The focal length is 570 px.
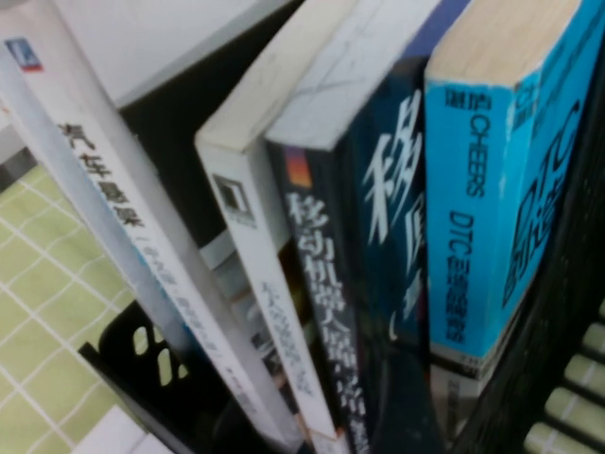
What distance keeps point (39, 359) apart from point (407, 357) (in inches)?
13.86

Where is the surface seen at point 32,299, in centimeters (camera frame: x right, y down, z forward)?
(-19.7, 5.0, 43.3)

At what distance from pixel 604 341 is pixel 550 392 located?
45mm

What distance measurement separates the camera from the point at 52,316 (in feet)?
1.369

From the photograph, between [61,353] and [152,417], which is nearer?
[152,417]

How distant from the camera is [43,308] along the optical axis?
42.4 centimetres

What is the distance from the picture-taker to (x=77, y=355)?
390 mm

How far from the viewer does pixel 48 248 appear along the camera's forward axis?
465mm

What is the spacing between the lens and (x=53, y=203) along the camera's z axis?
0.500 metres

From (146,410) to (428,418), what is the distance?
0.198 meters

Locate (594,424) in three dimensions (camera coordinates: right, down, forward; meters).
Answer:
(0.155, 0.099, 0.298)

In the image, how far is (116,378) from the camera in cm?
27.1

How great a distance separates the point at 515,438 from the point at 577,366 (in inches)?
2.57

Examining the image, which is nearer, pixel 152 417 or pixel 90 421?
pixel 152 417

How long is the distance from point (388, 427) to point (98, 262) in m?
0.393

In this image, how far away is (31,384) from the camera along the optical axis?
1.254 ft

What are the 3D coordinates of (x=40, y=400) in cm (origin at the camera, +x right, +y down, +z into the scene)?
(-16.5, 10.8, 37.2)

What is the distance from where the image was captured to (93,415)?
356 mm

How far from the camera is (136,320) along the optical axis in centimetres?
28.9

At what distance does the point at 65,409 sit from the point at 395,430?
332 millimetres
